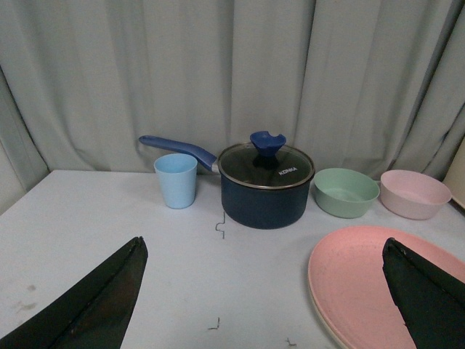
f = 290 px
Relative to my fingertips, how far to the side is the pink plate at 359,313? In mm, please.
146 to the right
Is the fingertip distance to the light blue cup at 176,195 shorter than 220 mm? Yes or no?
no
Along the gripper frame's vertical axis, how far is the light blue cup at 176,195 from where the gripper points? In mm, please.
217 down
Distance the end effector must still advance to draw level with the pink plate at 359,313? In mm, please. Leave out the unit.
144
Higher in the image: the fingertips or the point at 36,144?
the point at 36,144
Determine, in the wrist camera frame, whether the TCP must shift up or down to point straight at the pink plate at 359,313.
down
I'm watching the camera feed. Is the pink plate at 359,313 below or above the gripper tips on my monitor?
below
